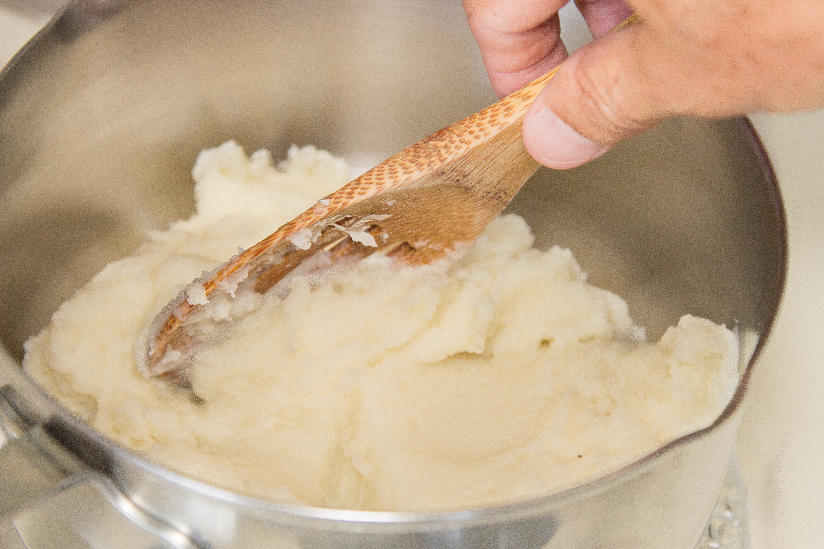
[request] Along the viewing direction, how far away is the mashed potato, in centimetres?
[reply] Somewhere near 23.1 centimetres.
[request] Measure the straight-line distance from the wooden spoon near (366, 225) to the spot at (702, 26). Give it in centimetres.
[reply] 10.4 centimetres
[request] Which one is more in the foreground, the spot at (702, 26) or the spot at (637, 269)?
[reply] Looks like the spot at (702, 26).
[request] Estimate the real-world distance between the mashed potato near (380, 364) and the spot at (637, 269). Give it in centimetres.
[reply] approx 7.5 centimetres
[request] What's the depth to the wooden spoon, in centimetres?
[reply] Estimated at 22.9 centimetres.
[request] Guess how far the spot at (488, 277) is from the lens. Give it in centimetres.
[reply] I'd estimate 24.6 centimetres.
